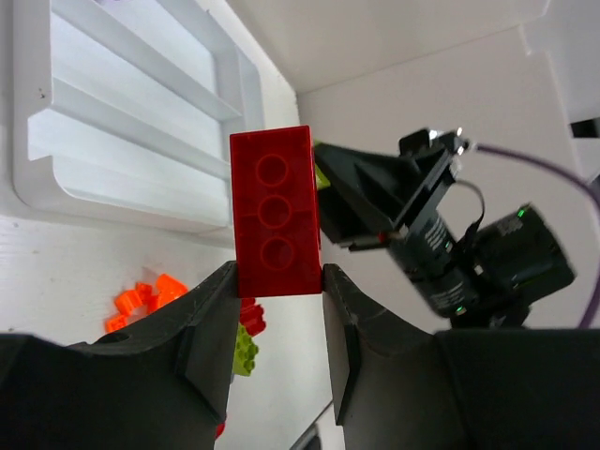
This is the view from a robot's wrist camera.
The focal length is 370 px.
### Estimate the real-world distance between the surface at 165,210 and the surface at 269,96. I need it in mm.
429

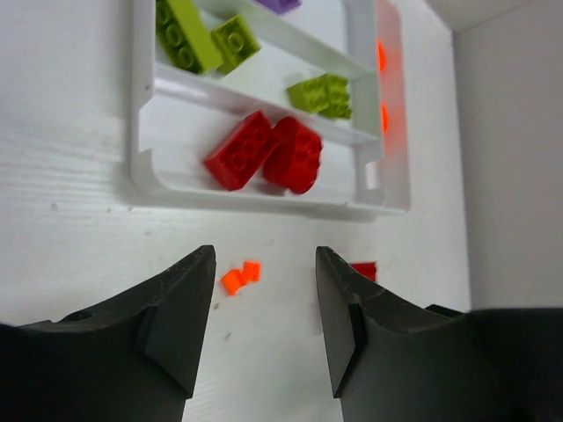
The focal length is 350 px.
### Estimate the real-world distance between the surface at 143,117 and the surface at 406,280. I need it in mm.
399

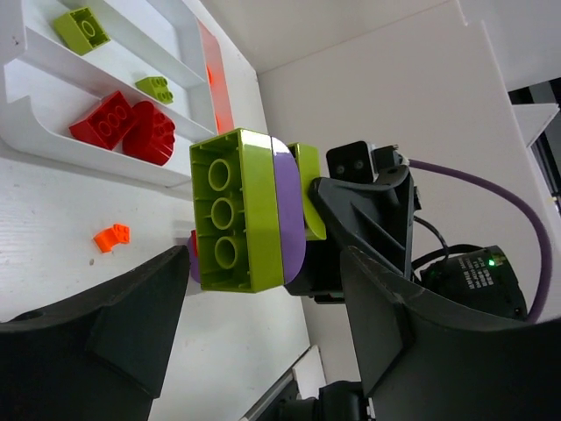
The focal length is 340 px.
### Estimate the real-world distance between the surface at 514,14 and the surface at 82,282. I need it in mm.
1157

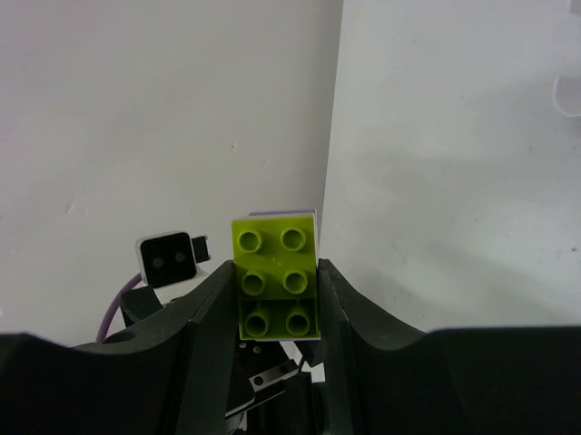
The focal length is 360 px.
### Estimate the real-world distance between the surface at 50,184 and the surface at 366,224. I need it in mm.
520

